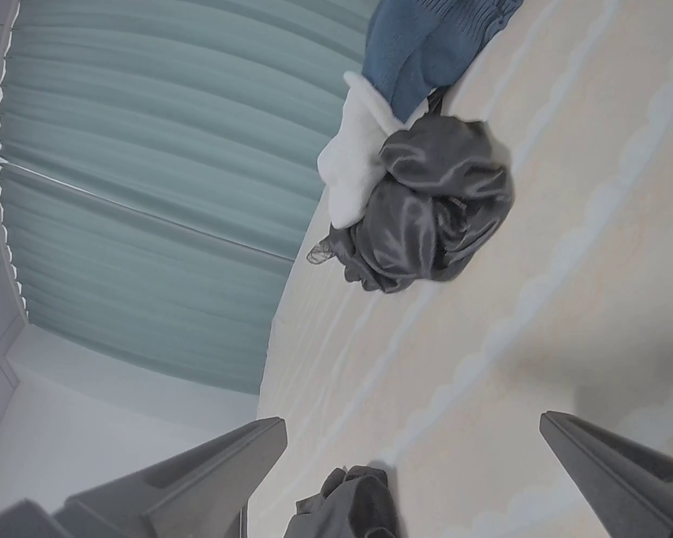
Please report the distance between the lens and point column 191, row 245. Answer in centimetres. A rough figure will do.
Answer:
Approx. 177 centimetres
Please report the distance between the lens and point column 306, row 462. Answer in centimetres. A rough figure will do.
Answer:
Approx. 37 centimetres
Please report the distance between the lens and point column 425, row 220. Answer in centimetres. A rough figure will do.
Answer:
Approx. 18 centimetres
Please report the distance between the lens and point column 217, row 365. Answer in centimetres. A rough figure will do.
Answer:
Approx. 240 centimetres
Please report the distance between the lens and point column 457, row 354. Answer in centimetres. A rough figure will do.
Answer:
Approx. 15 centimetres
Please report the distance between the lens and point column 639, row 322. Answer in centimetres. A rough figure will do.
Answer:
Approx. 6 centimetres
